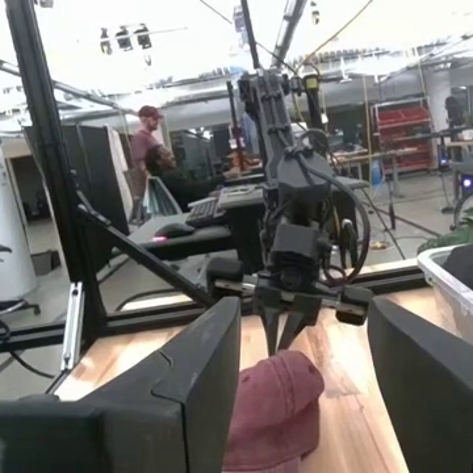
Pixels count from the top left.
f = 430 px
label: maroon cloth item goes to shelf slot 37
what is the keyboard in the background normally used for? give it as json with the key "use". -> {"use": "typing on a computer"}
What's the distance from my viewpoint to the spot located at [270, 393], in centimeters? -> Around 38.2 cm.
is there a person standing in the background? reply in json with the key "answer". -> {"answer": "yes"}
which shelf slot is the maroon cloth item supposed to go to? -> it should go to shelf slot 37.
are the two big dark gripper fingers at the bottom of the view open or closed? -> they're open, with a wide gap between them.
lateral delta fingertips to the spot located at [270, 393]
Measure in centimeters. -> 0.6 cm left.
